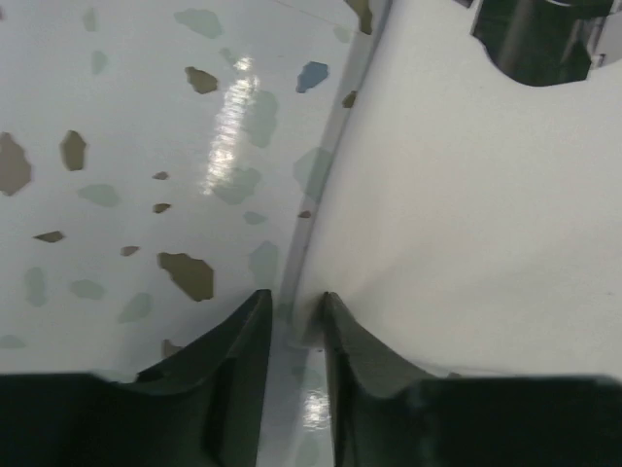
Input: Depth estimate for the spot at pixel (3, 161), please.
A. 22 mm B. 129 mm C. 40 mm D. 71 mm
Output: B
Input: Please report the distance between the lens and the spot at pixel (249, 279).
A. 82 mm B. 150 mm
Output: B
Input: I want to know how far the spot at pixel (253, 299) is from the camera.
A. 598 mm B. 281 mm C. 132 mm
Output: C
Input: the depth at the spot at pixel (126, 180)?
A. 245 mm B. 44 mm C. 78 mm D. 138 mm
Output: D
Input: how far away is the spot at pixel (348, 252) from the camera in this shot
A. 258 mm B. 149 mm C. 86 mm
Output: B
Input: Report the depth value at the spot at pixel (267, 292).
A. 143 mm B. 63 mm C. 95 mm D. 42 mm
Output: A
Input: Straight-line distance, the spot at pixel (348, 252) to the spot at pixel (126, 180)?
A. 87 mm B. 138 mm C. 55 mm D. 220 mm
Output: A
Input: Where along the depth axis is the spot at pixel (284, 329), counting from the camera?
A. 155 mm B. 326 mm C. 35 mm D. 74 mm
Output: A
